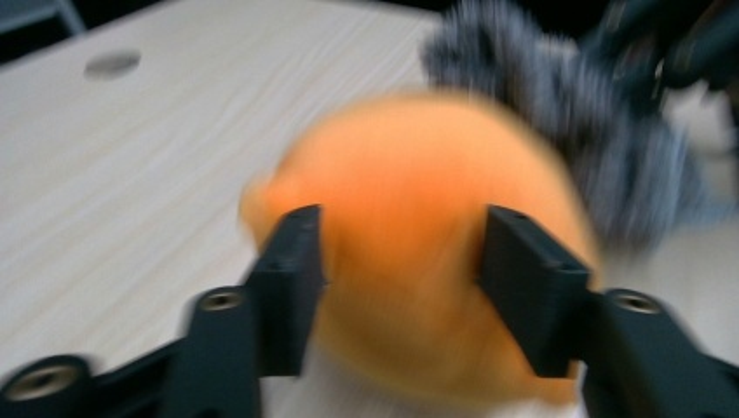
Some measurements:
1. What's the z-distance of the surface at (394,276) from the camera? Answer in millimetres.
96 mm
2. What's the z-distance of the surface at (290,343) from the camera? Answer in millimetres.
70 mm
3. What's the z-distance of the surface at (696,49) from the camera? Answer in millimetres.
136 mm
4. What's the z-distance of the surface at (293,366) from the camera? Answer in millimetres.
71 mm
